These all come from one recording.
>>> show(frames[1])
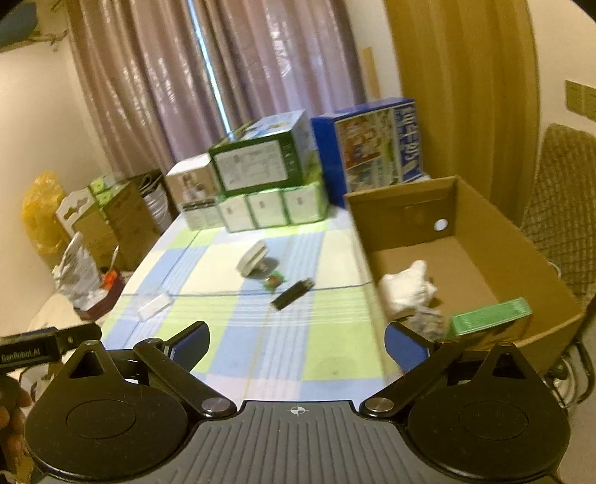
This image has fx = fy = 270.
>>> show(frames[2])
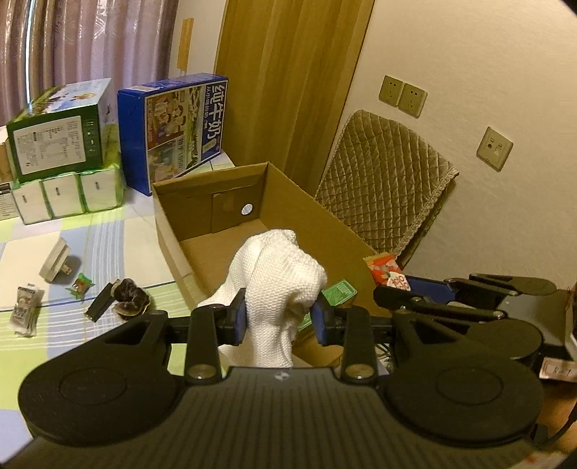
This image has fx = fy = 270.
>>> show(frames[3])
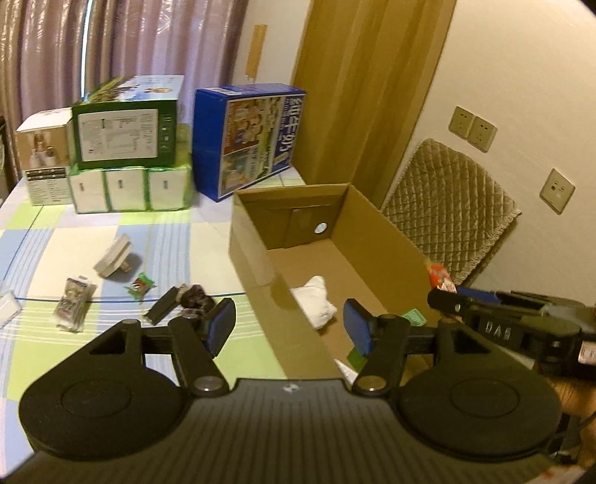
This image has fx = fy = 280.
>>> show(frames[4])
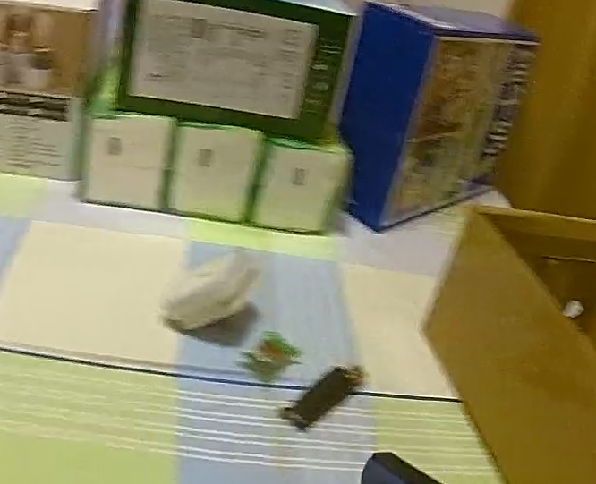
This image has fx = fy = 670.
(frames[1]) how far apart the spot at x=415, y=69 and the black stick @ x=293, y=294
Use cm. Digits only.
66.3
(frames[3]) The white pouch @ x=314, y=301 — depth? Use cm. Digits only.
36.7
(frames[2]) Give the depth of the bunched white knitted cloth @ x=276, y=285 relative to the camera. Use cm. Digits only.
13.1
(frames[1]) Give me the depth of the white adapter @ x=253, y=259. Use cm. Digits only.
51.3
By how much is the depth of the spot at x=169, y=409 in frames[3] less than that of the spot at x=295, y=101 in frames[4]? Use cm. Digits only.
55.9
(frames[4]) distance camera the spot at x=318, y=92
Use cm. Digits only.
60.5
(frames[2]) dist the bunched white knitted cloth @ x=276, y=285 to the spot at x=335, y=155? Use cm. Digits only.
85.8
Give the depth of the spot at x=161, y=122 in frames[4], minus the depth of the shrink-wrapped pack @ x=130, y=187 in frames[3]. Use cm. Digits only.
12.9
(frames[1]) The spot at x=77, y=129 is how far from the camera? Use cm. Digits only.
143.5
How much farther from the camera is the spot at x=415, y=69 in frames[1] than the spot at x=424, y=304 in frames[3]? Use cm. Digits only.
20.7
